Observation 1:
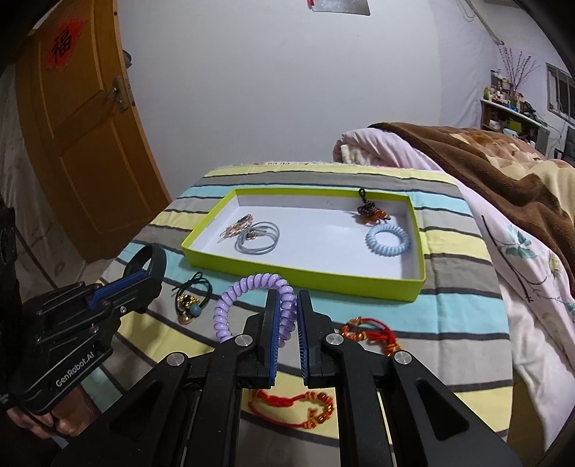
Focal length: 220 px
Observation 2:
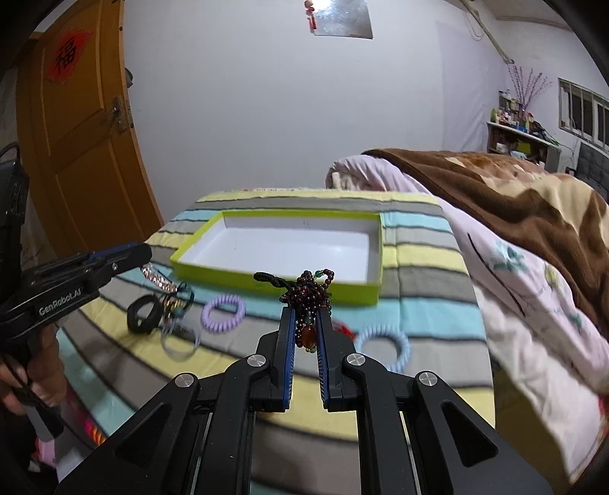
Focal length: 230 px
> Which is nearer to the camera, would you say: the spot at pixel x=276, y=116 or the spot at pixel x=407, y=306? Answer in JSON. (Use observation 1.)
{"result": "spot at pixel x=407, y=306"}
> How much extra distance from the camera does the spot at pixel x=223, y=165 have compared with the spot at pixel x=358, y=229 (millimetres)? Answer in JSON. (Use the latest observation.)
{"result_mm": 917}
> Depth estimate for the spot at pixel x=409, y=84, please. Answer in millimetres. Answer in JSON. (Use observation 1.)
{"result_mm": 1083}
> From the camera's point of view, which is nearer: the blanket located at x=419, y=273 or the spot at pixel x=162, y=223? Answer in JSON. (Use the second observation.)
{"result": "blanket located at x=419, y=273"}
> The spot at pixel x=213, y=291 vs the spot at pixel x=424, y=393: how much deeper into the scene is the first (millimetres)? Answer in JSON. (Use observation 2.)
{"result_mm": 229}
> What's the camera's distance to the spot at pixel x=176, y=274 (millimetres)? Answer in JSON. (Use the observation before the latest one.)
{"result_mm": 271}
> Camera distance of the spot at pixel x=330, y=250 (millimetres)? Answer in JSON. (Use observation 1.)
{"result_mm": 260}
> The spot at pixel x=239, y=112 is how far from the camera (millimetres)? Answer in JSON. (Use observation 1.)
{"result_mm": 1107}
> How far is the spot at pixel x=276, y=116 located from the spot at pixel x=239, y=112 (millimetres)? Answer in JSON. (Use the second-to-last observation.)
{"result_mm": 218}
